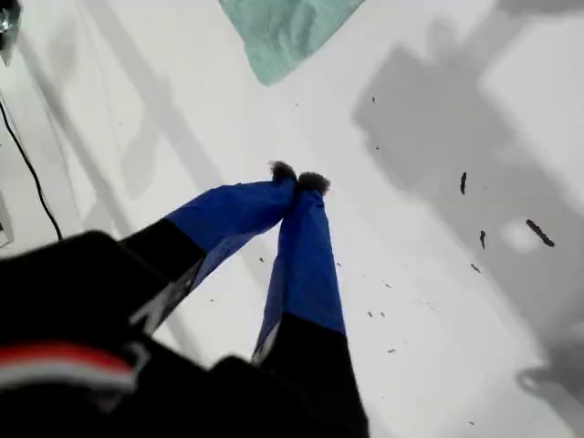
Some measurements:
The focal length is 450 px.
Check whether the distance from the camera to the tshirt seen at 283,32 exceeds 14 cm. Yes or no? Yes
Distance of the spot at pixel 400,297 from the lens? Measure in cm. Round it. 27
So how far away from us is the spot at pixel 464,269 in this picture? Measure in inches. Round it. 10
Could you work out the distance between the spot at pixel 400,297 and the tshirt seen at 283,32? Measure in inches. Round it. 7
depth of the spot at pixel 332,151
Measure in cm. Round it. 27
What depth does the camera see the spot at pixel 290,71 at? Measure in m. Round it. 0.27
